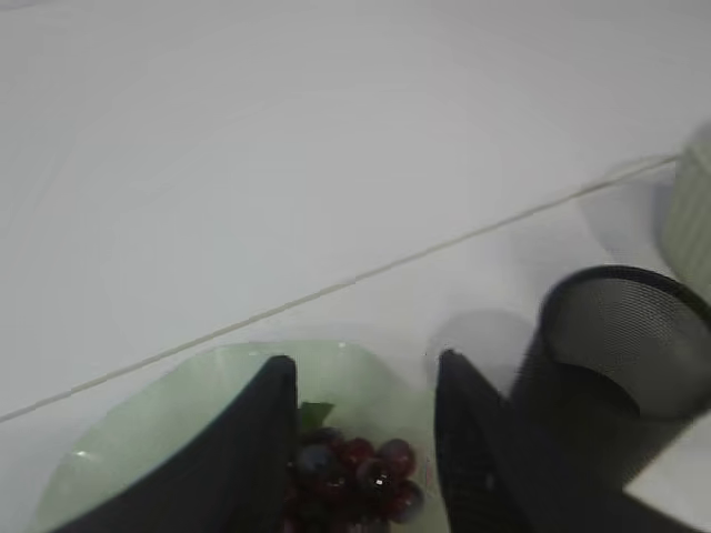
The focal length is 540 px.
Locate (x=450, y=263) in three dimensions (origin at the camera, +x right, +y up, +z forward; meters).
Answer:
(0.070, -0.012, 0.405)

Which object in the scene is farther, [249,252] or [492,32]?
[492,32]

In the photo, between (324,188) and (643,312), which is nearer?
(643,312)

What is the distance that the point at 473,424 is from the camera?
3.45 inches

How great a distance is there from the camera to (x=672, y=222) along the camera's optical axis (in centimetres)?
39.4

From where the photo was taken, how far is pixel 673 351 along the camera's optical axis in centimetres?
26.2

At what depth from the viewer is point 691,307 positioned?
0.258m

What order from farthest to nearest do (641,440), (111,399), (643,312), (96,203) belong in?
(96,203), (111,399), (643,312), (641,440)

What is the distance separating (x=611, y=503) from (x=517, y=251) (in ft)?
1.173

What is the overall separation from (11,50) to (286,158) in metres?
0.384

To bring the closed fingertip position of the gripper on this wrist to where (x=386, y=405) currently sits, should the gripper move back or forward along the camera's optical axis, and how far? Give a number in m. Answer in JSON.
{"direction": "forward", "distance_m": 0.168}

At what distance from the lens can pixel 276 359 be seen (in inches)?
4.51

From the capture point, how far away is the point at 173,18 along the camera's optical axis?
0.669 meters

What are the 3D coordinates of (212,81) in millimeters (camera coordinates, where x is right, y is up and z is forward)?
(-150, 175, 575)

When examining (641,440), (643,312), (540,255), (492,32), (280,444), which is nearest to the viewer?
(280,444)

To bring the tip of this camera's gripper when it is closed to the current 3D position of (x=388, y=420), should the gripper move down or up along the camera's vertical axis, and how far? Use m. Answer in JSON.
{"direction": "down", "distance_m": 0.059}

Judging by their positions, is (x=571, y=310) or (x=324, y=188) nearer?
(x=571, y=310)

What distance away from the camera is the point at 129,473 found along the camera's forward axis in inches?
10.26

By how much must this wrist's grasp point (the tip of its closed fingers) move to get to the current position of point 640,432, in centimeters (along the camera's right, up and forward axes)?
(11.2, -4.2, 10.1)

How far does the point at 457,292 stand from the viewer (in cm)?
38.7

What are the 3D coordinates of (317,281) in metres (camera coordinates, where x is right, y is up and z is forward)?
(-0.028, -0.024, 0.396)

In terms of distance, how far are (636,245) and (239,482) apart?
1.344 ft

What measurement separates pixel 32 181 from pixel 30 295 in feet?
0.428

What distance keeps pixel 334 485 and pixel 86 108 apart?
1.526ft

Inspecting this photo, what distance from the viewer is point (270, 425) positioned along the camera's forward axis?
9.1cm

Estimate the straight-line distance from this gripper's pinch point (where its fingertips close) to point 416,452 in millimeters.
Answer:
169

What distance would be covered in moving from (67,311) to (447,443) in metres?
0.354
